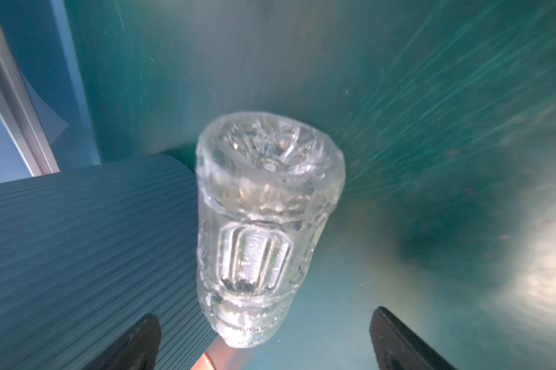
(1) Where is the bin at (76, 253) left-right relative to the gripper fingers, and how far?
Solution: To line the gripper up with the bin at (76, 253), it needs to move 10.9 cm left.
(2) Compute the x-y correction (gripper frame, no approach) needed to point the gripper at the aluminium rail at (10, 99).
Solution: Aligning the claw with the aluminium rail at (10, 99) in gripper coordinates takes 25.5 cm left and 7.4 cm up.
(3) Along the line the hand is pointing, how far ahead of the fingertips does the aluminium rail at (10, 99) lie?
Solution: The along-axis distance from the fingertips to the aluminium rail at (10, 99) works out to 18.1 cm.
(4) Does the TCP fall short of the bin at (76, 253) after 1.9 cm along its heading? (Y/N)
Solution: Y
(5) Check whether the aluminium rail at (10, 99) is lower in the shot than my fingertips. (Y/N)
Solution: N.
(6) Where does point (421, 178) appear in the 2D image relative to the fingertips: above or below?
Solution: Point (421, 178) appears above the fingertips in the 2D image.
